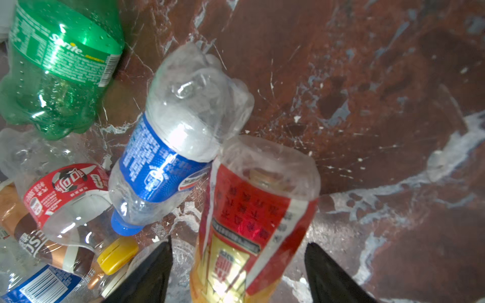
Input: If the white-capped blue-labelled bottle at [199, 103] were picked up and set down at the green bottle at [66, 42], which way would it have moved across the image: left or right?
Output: left
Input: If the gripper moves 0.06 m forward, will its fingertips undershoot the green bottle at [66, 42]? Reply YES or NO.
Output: YES
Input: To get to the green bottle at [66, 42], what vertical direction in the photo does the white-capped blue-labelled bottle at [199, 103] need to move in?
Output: up
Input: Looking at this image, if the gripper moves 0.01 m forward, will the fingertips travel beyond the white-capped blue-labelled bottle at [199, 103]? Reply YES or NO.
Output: NO
